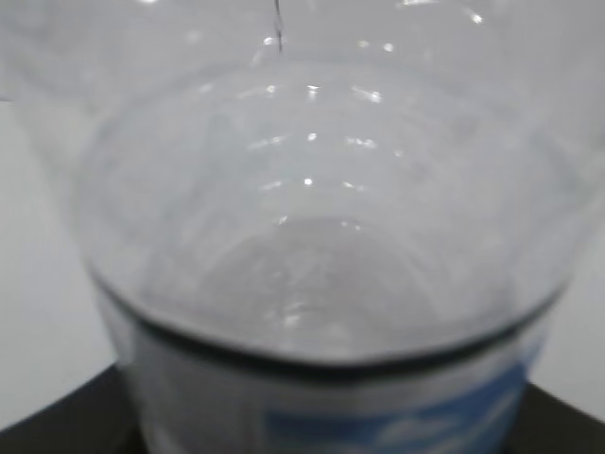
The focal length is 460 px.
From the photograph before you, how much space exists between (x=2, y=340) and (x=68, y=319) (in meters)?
0.037

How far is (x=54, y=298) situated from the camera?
30.4 cm

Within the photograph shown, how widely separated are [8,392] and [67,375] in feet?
0.099

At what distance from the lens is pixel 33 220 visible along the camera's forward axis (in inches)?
14.67

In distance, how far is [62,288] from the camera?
12.26 inches

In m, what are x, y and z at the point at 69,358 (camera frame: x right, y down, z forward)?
(-0.134, 0.085, 0.266)

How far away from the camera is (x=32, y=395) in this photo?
24.8cm

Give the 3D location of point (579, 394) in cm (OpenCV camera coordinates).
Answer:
(14.1, 9.5, 24.0)

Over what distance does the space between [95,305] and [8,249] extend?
0.101 m

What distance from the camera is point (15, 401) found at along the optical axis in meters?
0.245

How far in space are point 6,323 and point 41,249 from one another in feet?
0.232

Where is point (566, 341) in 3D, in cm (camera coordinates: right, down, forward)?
(14.9, 7.5, 26.7)

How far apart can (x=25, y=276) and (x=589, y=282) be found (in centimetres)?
37.7

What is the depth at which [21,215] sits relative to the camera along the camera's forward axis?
380mm

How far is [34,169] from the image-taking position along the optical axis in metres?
0.437

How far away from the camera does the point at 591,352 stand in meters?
0.260

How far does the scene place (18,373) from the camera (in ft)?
0.851
